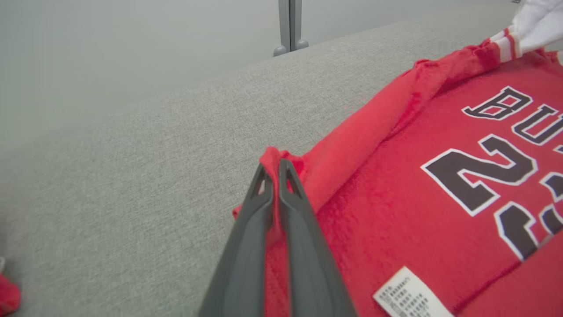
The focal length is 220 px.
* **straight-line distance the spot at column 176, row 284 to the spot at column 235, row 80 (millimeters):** 229
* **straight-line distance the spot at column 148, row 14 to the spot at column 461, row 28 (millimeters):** 564
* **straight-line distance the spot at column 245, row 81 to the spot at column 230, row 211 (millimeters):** 178
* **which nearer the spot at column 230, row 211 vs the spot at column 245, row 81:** spot at column 230, row 211
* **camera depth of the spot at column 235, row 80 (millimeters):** 278
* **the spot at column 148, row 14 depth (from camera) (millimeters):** 434
